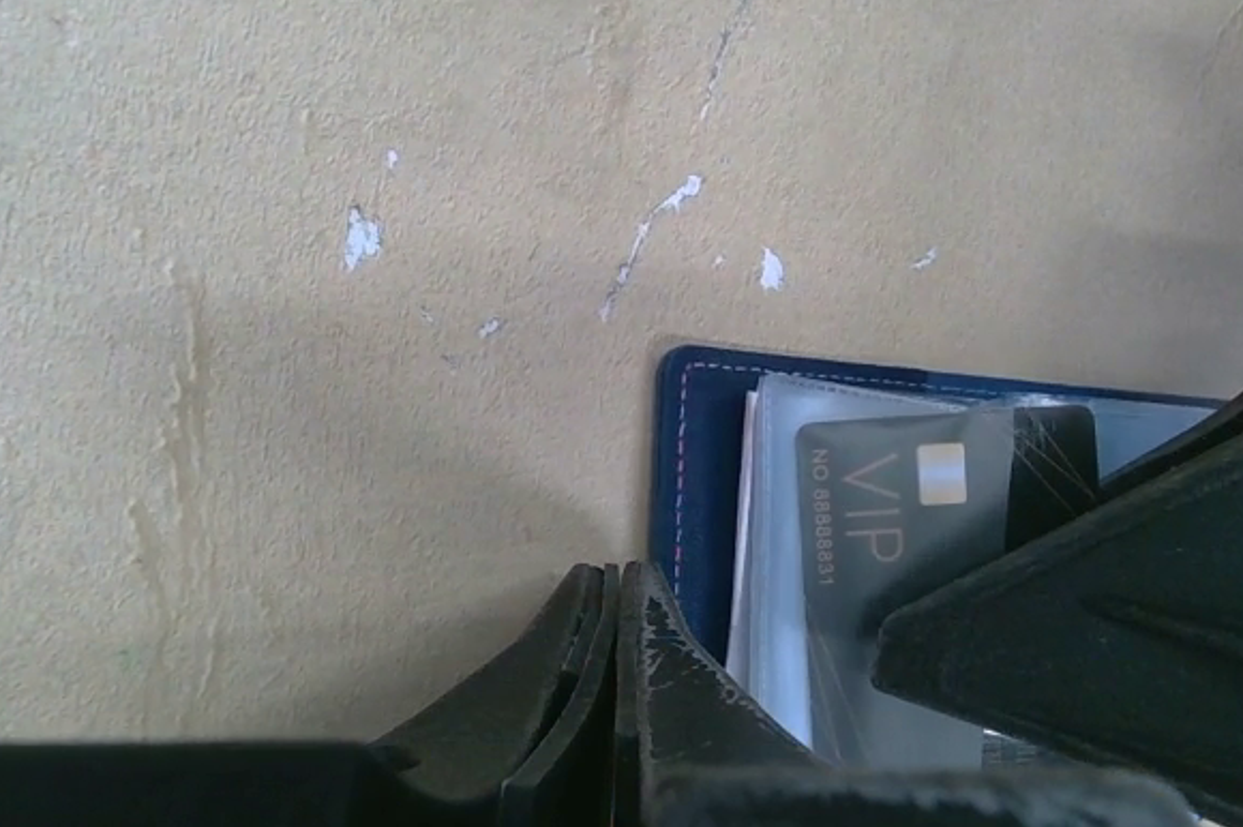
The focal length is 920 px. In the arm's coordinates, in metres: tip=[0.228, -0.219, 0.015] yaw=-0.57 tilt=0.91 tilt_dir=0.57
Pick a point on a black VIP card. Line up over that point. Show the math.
Black VIP card: pixel (939, 489)
Going straight down, the gripper lands at: (602, 577)
Gap right in the image ≈ 0.062 m
Gap up in the image ≈ 0.013 m
Image right, in the arm's axes = (cos(yaw), sin(yaw)) = (cos(-0.57), sin(-0.57)) = (0.842, -0.540)
Image up, in the arm's axes = (-sin(yaw), cos(yaw)) = (0.540, 0.842)
Move = gap right × image right + gap up × image up = 0.062 × (0.842, -0.540) + 0.013 × (0.540, 0.842) = (0.059, -0.023) m
Goal = tip + move = (0.228, -0.219) + (0.059, -0.023) = (0.287, -0.242) m
Length of the move = √(0.059² + (-0.023)²) = 0.063 m
Lined up before moving (within 0.02 m)? 0.063 ≥ 0.02, so no
